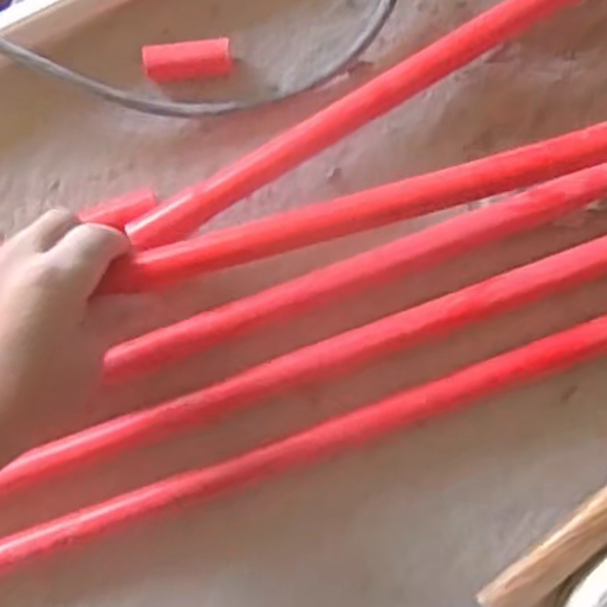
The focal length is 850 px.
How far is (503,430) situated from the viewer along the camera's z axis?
52.0 centimetres

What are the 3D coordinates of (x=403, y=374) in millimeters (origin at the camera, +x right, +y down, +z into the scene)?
(60, 42, 517)

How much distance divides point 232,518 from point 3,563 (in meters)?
0.14

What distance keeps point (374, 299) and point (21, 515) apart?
244 millimetres

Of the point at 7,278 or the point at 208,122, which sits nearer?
the point at 7,278

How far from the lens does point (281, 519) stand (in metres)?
0.53

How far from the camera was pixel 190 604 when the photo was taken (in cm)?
53.0

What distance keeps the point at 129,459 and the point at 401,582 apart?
0.594ft

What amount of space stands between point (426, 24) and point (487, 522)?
0.30 m

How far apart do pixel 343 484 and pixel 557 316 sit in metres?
0.16

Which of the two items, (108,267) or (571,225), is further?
(571,225)

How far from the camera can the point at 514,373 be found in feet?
1.69

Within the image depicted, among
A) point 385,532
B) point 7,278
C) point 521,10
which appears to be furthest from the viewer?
point 385,532

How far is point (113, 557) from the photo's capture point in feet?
1.70

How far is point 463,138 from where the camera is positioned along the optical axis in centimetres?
51.2

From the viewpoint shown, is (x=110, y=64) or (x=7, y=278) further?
(x=110, y=64)

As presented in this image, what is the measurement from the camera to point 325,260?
0.51 metres

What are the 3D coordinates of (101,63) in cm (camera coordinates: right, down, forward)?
(-12.3, -14.6, 50.0)

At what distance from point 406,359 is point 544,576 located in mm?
147

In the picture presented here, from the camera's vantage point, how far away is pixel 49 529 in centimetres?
50.1

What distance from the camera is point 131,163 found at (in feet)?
1.68

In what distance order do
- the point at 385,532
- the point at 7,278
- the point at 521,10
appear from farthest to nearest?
the point at 385,532
the point at 521,10
the point at 7,278

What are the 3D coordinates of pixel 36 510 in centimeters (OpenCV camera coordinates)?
(-15.6, 12.1, 49.5)
